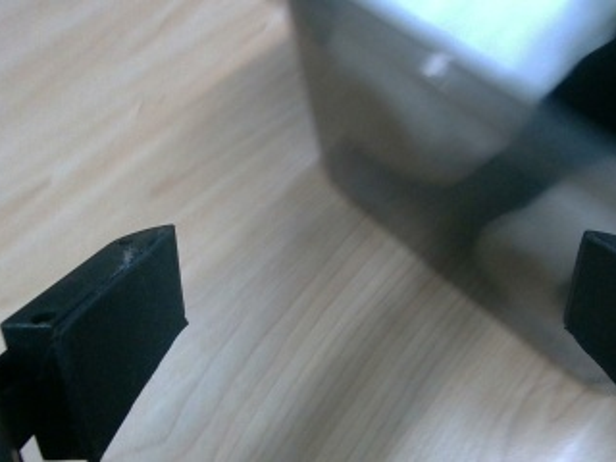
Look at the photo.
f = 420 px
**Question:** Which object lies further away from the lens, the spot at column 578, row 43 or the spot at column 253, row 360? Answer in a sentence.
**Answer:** The spot at column 253, row 360 is further away.

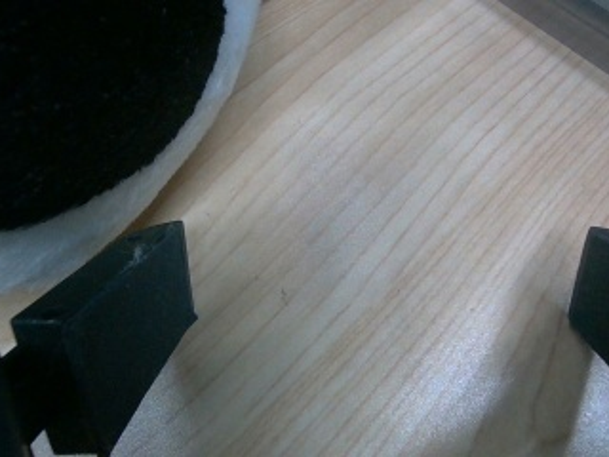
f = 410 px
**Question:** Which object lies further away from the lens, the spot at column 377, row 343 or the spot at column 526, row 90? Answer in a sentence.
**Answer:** The spot at column 526, row 90 is further away.

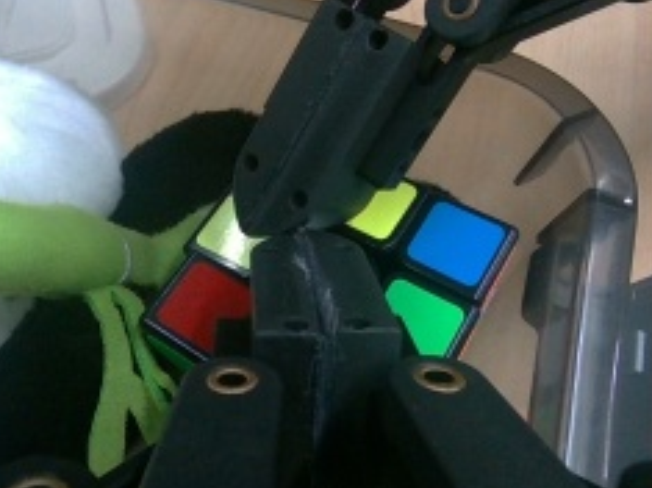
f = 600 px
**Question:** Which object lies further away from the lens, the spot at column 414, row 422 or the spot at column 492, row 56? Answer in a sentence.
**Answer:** The spot at column 492, row 56 is further away.

